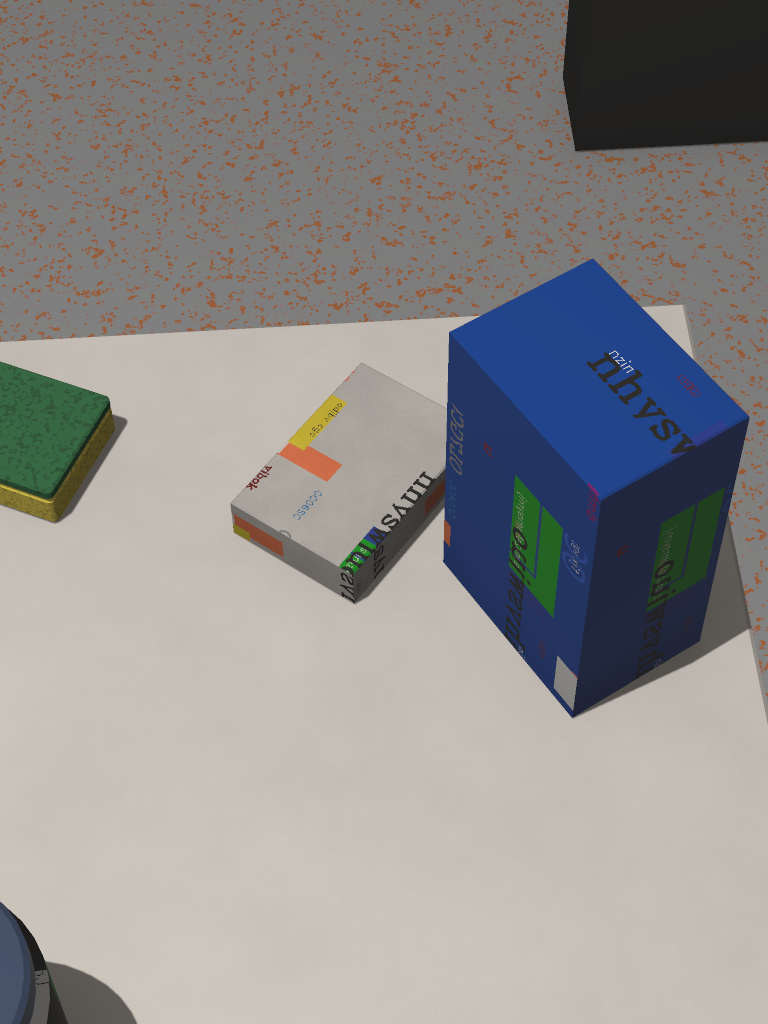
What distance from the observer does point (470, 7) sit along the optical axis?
2.25m

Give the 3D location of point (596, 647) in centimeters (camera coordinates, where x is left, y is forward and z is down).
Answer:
(-8.5, 79.5, 5.4)

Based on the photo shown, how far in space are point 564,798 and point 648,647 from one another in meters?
0.07

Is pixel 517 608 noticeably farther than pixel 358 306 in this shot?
No

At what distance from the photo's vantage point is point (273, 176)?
6.886 feet

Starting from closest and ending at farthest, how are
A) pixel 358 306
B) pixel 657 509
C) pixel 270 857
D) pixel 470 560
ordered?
pixel 657 509, pixel 270 857, pixel 470 560, pixel 358 306

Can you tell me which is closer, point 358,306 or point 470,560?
point 470,560

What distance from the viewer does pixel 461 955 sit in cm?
77.1

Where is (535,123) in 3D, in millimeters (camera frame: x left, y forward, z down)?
(-164, 2142, -419)

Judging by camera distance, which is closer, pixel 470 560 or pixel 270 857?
pixel 270 857

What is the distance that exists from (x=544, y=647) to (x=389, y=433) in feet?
0.43

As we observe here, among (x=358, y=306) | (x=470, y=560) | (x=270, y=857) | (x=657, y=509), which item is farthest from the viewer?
(x=358, y=306)

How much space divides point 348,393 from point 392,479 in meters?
0.05

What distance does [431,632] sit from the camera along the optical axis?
858 mm

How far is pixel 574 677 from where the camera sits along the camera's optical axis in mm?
808

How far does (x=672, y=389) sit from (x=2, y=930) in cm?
30.7

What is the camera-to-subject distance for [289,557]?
87.3 cm

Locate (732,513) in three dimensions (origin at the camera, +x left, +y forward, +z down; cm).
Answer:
(-32.3, 183.6, 0.1)

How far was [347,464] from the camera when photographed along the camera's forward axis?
34.73 inches

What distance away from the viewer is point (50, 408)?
902 mm

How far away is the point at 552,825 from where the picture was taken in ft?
2.64

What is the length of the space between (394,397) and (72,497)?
0.15 metres

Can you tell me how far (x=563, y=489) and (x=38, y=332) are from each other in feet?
4.33
